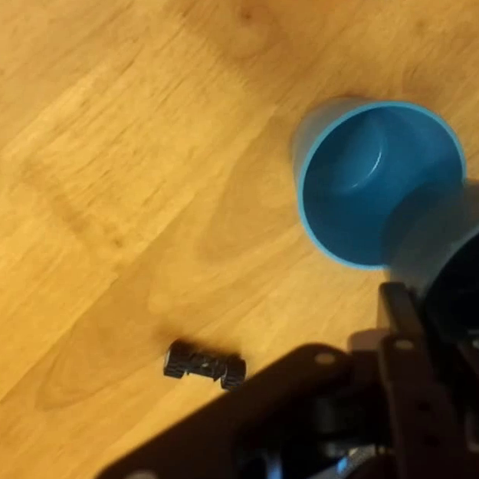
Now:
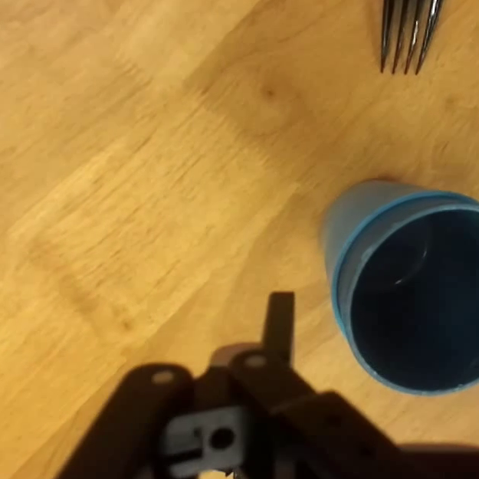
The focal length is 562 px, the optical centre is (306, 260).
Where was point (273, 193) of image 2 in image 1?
[253, 115]
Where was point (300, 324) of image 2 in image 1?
[280, 240]
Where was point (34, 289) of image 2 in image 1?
[29, 208]
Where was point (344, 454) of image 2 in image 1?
on the gripper
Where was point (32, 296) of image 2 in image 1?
[27, 215]
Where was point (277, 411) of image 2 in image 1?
on the gripper
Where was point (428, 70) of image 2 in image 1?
out of view
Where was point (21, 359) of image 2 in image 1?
[19, 274]
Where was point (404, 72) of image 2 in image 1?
out of view
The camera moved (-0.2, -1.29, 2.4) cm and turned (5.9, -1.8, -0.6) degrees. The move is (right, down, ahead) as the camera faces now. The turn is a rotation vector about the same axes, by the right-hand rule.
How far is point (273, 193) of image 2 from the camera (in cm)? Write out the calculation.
In image 1: (253, 115)
Lens distortion: small
Corrected for the turn = (253, 115) rotated by (-5.9, 1.8, 0.6) degrees = (273, 175)
Parallax in y = 175 - 193 = -18 px
Pixels from centre = 175 - 260 = -85 px
Depth = (focal length × move down - pixels from centre × move ahead) / parallax = (562 × (-1.29) - (-85) × 2.4) / (-18) = (-724.98 - (-204)) / (-18) = -520.98 / (-18) = 28.9 cm
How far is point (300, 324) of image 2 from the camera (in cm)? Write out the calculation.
In image 1: (280, 240)
Lens distortion: small
Corrected for the turn = (280, 240) rotated by (-5.9, 1.8, 0.6) degrees = (298, 298)
Parallax in y = 298 - 324 = -26 px
Pixels from centre = 298 - 260 = 38 px
Depth = (focal length × move down - pixels from centre × move ahead) / parallax = (562 × (-1.29) - 38 × 2.4) / (-26) = (-724.98 - 91.2) / (-26) = -816.18 / (-26) = 31.4 cm
